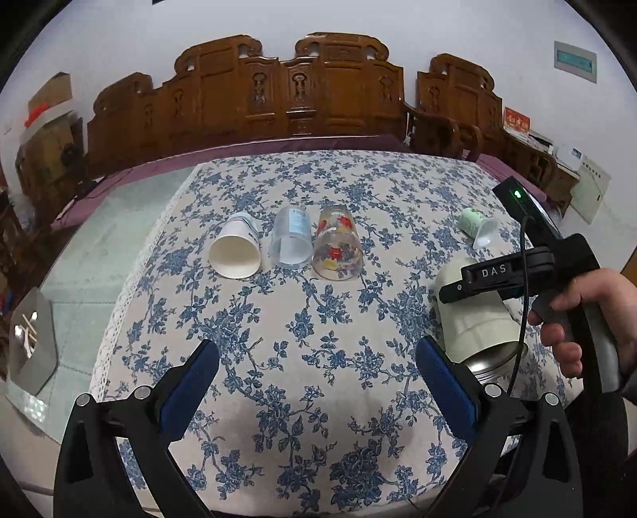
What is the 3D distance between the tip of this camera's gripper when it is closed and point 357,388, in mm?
131

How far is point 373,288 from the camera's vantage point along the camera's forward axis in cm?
31.6

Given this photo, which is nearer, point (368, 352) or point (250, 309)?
point (368, 352)

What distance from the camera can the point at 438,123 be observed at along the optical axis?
0.804 meters

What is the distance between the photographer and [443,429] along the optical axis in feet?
0.607

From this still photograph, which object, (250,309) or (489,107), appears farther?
(489,107)

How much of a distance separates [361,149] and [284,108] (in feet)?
1.642

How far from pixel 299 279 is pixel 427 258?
200 mm

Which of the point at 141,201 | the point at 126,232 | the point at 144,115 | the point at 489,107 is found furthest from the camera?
the point at 489,107

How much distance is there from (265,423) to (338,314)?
0.150 meters

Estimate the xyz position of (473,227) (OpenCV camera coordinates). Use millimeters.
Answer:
(277, -78, 370)

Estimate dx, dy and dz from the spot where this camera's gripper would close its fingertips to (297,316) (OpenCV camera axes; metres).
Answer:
(-0.024, 0.020, 0.156)

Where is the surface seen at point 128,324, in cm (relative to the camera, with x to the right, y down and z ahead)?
(-26.8, 7.5, 26.4)

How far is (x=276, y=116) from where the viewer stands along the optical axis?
113.3cm

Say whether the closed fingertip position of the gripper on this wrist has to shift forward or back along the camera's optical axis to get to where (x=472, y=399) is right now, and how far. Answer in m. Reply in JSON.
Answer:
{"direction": "back", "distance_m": 0.068}

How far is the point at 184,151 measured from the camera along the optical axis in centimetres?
116.1

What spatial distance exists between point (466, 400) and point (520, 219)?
0.179 meters

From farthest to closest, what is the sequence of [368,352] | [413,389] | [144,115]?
1. [144,115]
2. [368,352]
3. [413,389]

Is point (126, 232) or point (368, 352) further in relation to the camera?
point (126, 232)

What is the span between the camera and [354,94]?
1.090 m

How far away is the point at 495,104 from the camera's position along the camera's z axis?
1.053 metres

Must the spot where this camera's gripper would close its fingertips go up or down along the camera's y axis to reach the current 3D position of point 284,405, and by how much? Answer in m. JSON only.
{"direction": "down", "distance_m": 0.096}

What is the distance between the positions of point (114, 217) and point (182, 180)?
227 millimetres

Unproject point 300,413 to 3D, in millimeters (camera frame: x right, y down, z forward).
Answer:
(-17, 136, 207)

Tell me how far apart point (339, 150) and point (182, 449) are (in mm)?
782

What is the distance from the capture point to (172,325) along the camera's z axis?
0.269 m

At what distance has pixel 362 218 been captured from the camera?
43.0 centimetres
